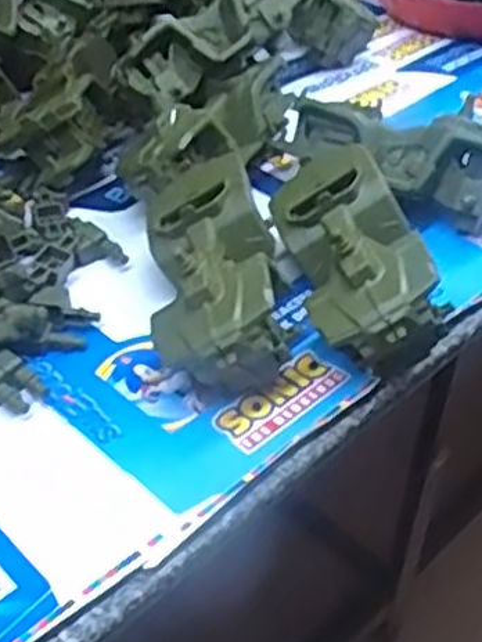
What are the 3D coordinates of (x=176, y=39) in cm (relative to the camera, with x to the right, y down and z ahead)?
(-4.9, -21.3, 65.0)

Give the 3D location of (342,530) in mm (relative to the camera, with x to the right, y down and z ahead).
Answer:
(119, 246, 974)

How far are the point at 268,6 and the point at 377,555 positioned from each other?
62.5 centimetres

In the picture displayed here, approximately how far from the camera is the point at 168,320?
1.613 feet

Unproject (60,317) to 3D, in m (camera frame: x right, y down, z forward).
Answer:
(-0.115, -0.002, 0.540)

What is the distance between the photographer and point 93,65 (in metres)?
0.715

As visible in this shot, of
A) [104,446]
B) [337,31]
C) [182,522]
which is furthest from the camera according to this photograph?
[337,31]

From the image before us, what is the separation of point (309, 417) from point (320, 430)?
0.012m

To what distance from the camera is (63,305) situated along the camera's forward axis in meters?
0.543

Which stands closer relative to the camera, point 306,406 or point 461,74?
point 306,406

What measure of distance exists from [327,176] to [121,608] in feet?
1.037

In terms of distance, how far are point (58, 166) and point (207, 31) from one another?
17.0 centimetres

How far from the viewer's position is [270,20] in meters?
0.682

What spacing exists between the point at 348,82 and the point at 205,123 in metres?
0.280

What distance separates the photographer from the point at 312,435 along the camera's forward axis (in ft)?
1.576

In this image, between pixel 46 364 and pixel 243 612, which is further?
pixel 243 612

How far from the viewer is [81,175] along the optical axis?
0.669m

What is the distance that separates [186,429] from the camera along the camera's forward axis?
48.8cm

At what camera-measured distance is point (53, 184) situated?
630 millimetres

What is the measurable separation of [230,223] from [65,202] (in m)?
0.163

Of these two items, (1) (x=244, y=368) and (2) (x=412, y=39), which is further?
(2) (x=412, y=39)

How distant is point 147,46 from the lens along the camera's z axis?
64.1cm

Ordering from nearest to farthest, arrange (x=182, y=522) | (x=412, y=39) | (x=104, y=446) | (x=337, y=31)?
(x=182, y=522), (x=104, y=446), (x=337, y=31), (x=412, y=39)
